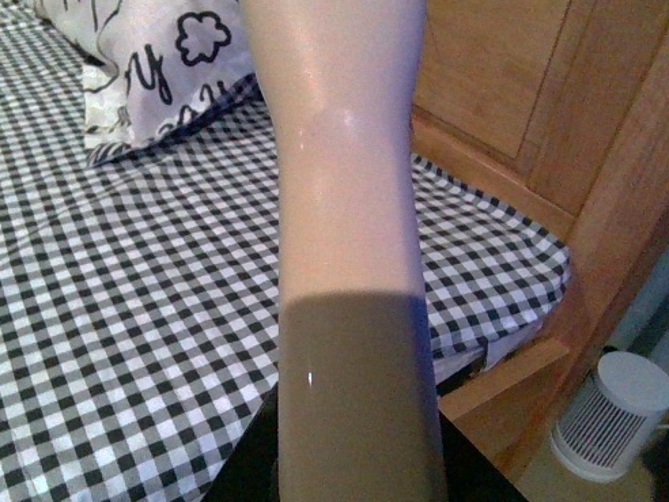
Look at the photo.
Question: how far is the brush handle at (346,153) from the point at (71,484) in real life
Answer in metres.
Answer: About 0.336 m.

Question: how far is the point at (339,438) from the point at (52,102) in real life
Answer in metres.
Answer: About 0.792 m.

Question: how far is the point at (87,278) from the point at (386,195) in real life
Answer in metres.
Answer: About 0.430 m.

Question: how far is the point at (98,192) from the point at (261,187) in real life
Answer in metres.
Answer: About 0.173 m.

Question: I'm checking: the brush handle at (346,153) further than 0.2 m from the camera?
Answer: No.

